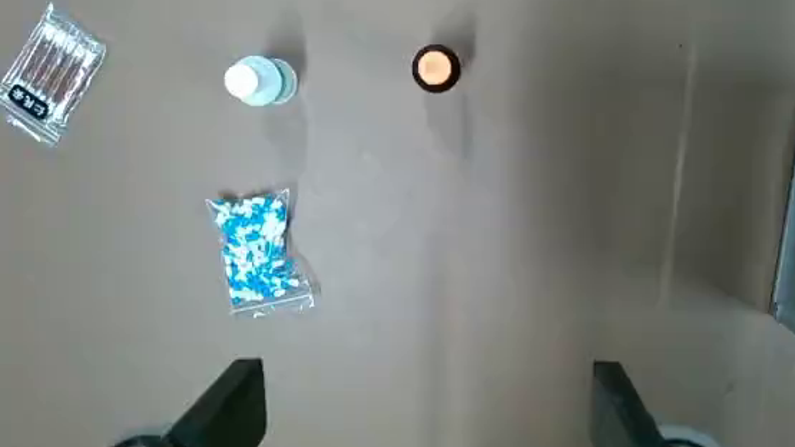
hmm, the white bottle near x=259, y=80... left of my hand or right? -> left
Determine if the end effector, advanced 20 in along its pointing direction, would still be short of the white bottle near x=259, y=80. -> no
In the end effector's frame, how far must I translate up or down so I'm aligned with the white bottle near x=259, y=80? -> up by 4.1 in
